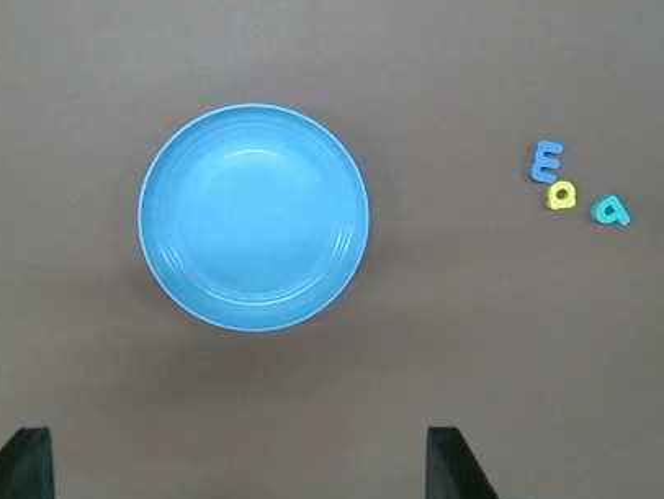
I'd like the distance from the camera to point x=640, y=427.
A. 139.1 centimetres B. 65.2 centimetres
B
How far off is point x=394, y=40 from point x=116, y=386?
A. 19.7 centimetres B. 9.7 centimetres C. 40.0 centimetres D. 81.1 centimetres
C
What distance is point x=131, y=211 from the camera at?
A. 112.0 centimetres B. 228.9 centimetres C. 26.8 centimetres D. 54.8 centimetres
D
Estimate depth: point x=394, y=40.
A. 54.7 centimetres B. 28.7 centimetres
A
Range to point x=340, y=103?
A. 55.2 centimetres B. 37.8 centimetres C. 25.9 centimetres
A
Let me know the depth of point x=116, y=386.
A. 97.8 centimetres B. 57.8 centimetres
B
